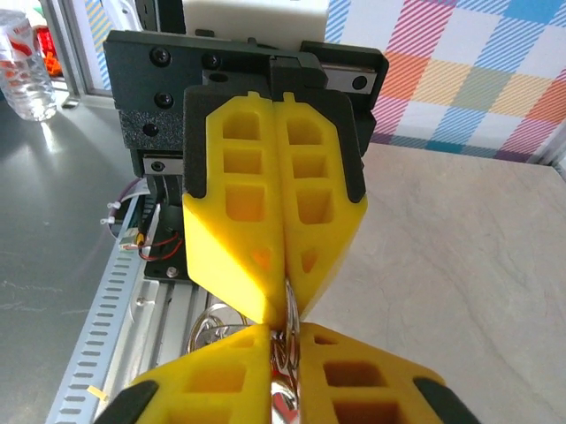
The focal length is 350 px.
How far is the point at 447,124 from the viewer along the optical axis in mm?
749

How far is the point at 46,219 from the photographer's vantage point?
1.525ft

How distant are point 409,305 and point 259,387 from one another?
45.4cm

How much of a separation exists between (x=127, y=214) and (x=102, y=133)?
0.638ft

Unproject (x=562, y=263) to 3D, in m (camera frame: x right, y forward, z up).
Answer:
(0.467, 0.568, -0.083)

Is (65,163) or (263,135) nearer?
(263,135)

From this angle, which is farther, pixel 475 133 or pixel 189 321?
pixel 475 133

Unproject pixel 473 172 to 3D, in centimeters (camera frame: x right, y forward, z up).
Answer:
(39.5, 70.0, 8.2)

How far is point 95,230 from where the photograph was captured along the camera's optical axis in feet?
1.534

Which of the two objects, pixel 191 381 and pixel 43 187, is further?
pixel 43 187

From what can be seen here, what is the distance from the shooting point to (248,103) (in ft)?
0.334

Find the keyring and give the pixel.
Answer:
(289, 305)

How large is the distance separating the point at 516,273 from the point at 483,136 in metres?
0.368

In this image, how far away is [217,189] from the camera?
0.287 ft

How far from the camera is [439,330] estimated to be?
0.450 meters

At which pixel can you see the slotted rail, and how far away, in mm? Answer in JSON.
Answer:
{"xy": [98, 309], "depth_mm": 398}

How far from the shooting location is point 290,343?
3.23 inches

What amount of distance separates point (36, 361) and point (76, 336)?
0.131ft

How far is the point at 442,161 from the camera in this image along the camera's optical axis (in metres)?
0.709
